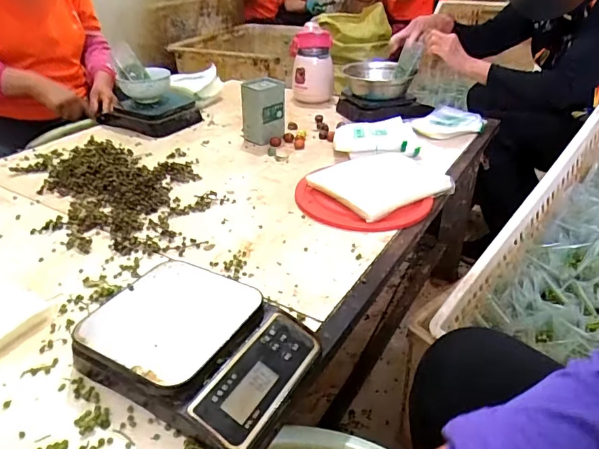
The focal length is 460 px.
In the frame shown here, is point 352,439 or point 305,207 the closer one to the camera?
point 352,439

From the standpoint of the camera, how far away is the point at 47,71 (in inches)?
54.28

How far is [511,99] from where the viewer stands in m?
1.08

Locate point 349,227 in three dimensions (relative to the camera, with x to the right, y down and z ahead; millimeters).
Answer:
(77, 5, 697)

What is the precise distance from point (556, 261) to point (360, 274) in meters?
0.37

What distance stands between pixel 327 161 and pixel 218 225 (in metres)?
0.29

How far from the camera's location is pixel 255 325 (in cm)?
48.0

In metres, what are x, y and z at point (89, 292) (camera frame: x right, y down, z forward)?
(-0.263, 0.086, 0.582)

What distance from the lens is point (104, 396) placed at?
44.7 centimetres

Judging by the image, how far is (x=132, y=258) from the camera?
646mm

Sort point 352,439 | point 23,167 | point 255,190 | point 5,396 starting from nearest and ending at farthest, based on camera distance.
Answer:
point 5,396
point 352,439
point 255,190
point 23,167

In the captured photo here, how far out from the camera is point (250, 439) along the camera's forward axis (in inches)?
15.54

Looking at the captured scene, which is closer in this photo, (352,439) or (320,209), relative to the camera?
(352,439)

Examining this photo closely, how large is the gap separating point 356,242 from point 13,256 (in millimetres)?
487

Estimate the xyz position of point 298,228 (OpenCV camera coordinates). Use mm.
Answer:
(-1, 7, 697)

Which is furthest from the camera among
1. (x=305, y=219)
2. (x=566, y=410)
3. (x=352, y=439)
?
(x=305, y=219)

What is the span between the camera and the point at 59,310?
0.56 m

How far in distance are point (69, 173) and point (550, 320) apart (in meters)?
0.86

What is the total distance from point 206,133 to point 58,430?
2.527 feet

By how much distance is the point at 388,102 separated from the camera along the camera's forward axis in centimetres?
109.5

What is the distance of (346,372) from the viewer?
1.06m

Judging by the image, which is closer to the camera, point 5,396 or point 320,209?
point 5,396

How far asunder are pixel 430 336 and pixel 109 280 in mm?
474
